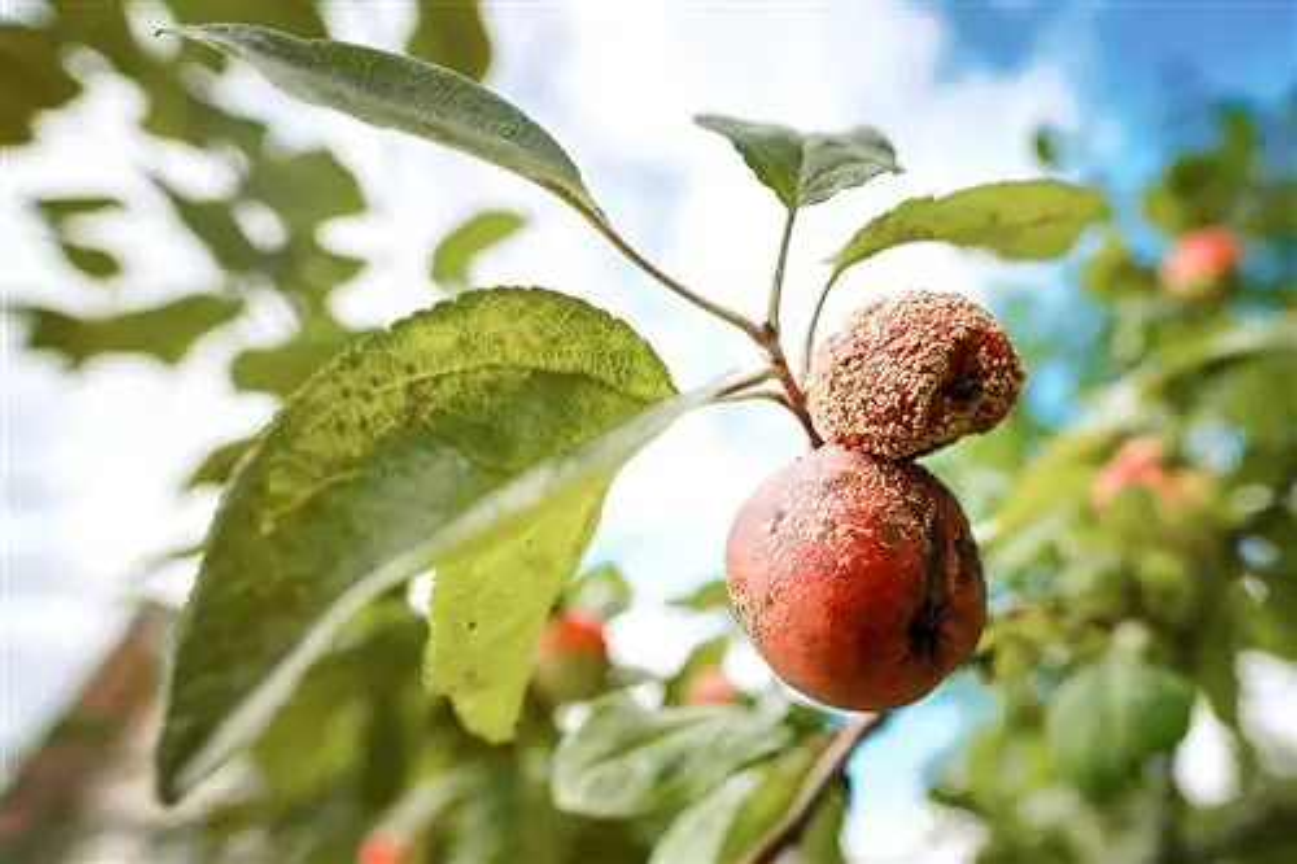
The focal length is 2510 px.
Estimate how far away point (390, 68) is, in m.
0.344
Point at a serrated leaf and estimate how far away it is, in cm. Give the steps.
Location: (398, 491)
Edges: (159, 751), (605, 315)
Apparent size = √((605 - 159)² + (751 - 315)²) = 624 px
Real size ≈ 7.9 cm
Depth = focal length · real size / apparent size = 2510 · 7.9 / 624 = 31.8 cm
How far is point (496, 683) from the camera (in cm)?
42.1
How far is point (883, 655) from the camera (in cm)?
35.2
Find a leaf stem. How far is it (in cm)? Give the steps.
Location: (670, 281)
Edges: (582, 214), (758, 338)
Apparent size = √((758 - 582)² + (338 - 214)²) = 215 px
Real size ≈ 3.3 cm
Depth = focal length · real size / apparent size = 2510 · 3.3 / 215 = 38.5 cm
